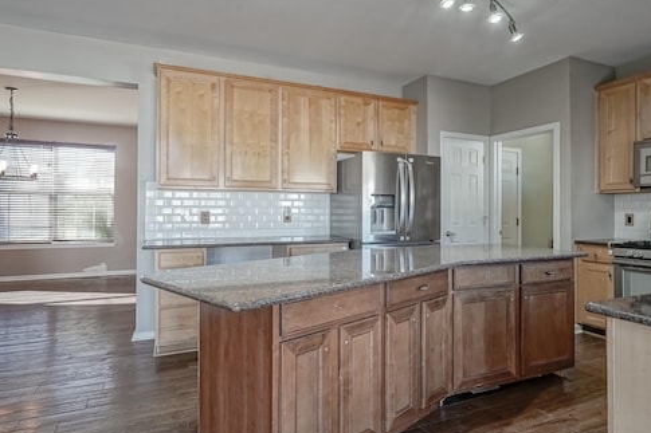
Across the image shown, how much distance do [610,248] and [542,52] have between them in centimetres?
191

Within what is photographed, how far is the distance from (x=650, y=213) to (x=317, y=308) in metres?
3.86

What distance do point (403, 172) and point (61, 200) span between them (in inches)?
244

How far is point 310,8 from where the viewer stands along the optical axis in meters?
3.20

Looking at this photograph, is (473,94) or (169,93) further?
(473,94)

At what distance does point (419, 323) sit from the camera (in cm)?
226

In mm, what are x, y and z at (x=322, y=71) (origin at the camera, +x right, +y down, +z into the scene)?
(-19, -1566, 4670)

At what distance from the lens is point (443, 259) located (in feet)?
8.21

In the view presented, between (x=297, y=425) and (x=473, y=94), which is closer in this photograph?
(x=297, y=425)

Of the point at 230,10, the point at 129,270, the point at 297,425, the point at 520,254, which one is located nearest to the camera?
the point at 297,425

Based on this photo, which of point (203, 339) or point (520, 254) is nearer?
point (203, 339)

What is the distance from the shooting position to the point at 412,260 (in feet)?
7.99

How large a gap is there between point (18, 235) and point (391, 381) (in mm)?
7580

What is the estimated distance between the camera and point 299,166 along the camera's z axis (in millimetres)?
4390

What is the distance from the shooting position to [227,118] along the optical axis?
13.5ft

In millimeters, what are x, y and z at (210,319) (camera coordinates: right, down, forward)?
(-495, 447, 1971)

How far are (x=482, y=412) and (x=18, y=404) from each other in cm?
275

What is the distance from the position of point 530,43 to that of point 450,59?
2.52 feet

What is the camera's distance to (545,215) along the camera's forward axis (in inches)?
220

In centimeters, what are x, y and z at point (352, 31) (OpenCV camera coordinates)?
(23, -155, 358)

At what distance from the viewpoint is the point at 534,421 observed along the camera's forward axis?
2346 mm

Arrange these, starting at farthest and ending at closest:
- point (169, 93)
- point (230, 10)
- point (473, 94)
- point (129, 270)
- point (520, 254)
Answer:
point (129, 270), point (473, 94), point (169, 93), point (230, 10), point (520, 254)

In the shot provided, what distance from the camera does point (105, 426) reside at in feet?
8.16
